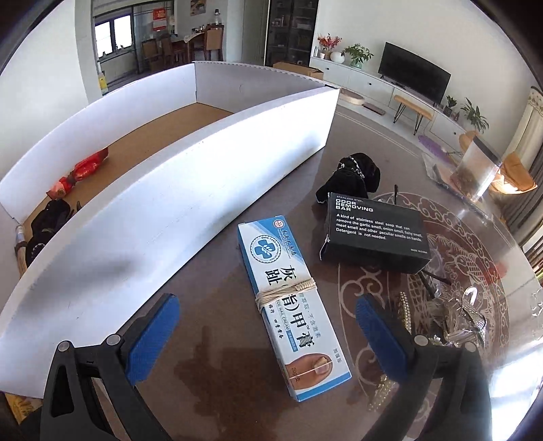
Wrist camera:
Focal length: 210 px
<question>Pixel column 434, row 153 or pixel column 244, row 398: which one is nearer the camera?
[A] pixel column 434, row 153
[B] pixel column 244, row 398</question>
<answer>B</answer>
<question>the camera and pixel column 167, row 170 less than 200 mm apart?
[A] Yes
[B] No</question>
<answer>A</answer>
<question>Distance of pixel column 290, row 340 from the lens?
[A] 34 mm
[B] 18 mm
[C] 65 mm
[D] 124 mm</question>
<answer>D</answer>
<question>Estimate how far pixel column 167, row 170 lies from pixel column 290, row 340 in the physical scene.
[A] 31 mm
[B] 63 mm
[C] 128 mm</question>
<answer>C</answer>
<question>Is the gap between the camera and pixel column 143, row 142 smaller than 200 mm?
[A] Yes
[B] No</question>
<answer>B</answer>
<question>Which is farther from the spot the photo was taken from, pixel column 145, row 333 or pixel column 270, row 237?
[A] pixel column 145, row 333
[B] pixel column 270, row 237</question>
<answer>B</answer>
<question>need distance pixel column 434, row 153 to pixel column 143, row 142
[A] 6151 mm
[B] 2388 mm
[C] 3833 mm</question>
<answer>B</answer>
